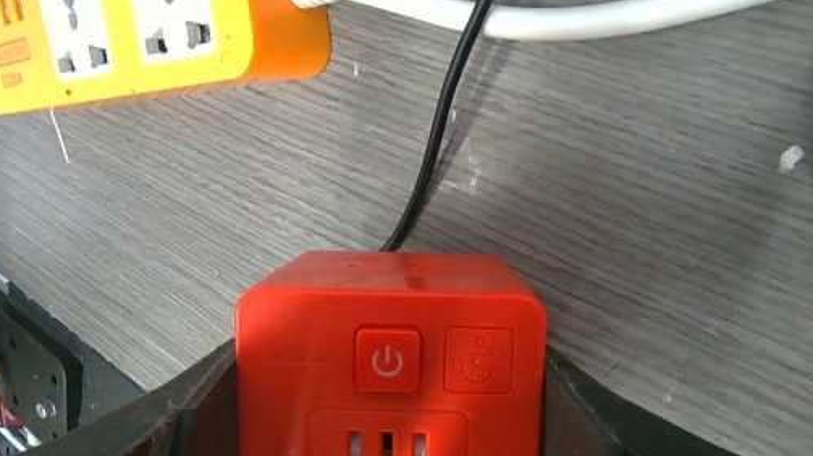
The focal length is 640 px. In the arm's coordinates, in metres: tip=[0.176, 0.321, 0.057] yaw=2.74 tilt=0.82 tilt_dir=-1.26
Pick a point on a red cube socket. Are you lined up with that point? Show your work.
Red cube socket: pixel (390, 435)
Where the gripper would land if it went straight down: (394, 355)
Error right in the picture: about 0.020 m
Error up in the picture: about 0.000 m
Picture right, in the arm's axes = (cos(yaw), sin(yaw)) = (cos(2.74), sin(2.74)) = (-0.920, 0.391)
Picture up, in the arm's axes = (-sin(yaw), cos(yaw)) = (-0.391, -0.920)
Move = error right * picture right + error up * picture up = 0.020 * (-0.920, 0.391) + 0.000 * (-0.391, -0.920) = (-0.018, 0.008) m
Target = tip + move = (0.176, 0.321) + (-0.018, 0.008) = (0.158, 0.329) m
Distance to move = sqrt((-0.018)^2 + 0.008^2) = 0.01970 m
Lined up (within 0.02 m)? 0.01970 < 0.02, so yes
